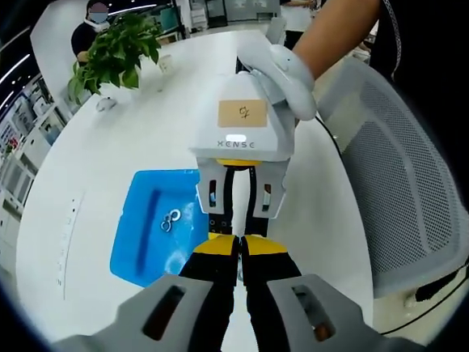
longest dimension the tan label seen at (238, 113) ~1.0 inches
In this image, which is closer: the blue container seen at (148, 252) or the tan label seen at (238, 113)? The tan label
